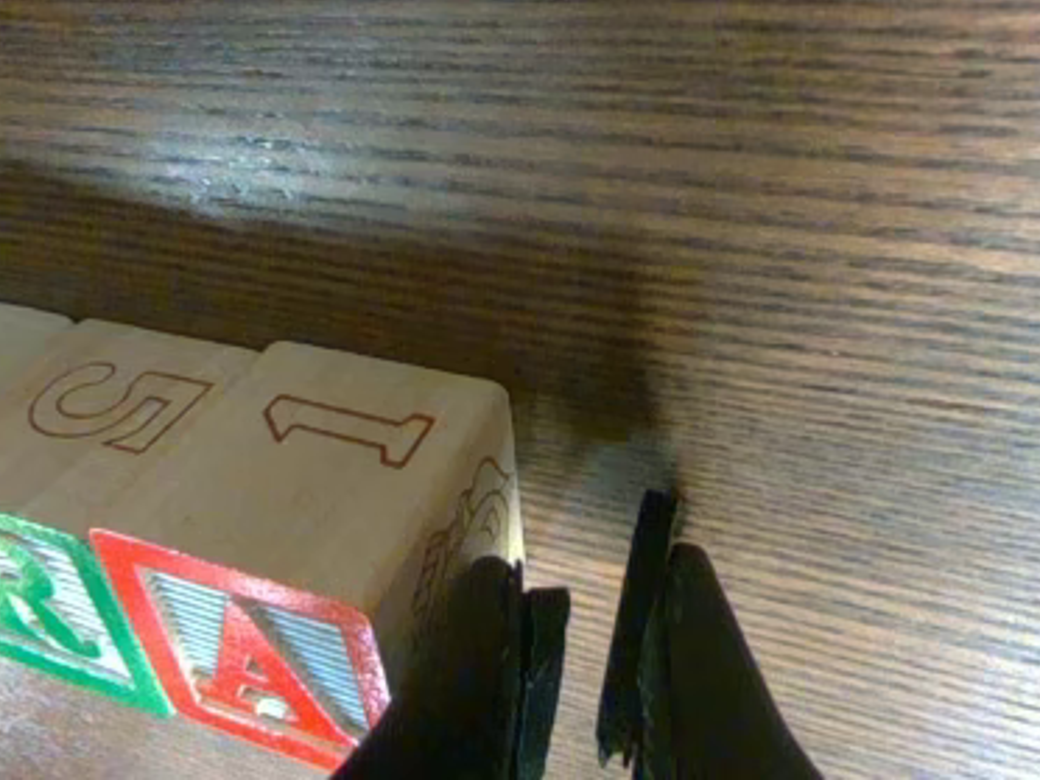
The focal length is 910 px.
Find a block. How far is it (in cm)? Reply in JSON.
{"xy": [286, 540], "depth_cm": 8.0}
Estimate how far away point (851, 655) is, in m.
0.099
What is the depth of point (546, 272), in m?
0.087
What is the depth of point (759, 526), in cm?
9.4
